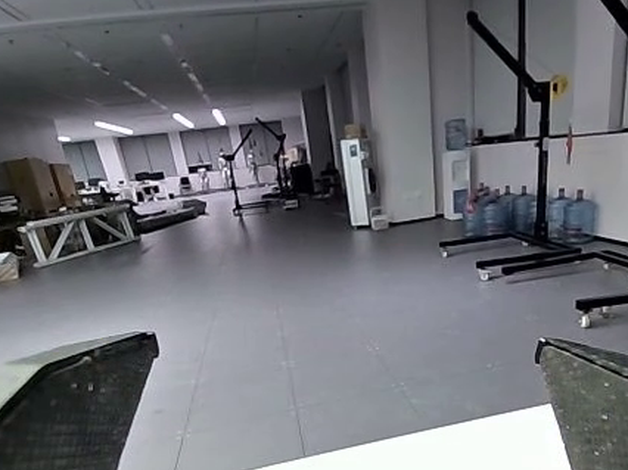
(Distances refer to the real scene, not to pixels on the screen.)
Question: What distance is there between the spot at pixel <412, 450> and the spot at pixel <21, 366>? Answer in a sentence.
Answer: They're about 19.4 inches apart.

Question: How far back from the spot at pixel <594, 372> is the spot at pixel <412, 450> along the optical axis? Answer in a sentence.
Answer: The gap is 16.1 inches.

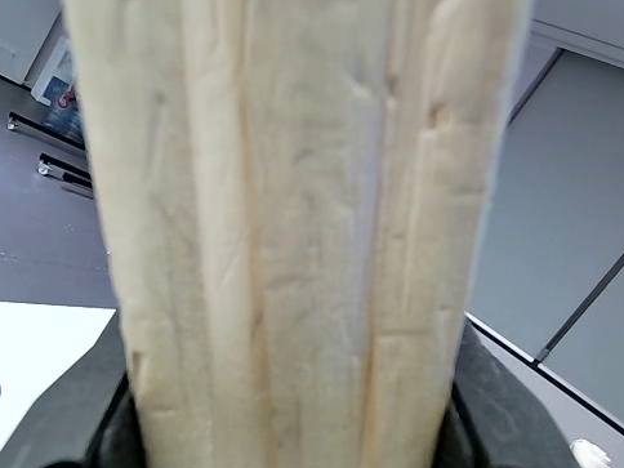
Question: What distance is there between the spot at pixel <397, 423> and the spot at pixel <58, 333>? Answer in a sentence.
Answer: They're about 20.7 inches apart.

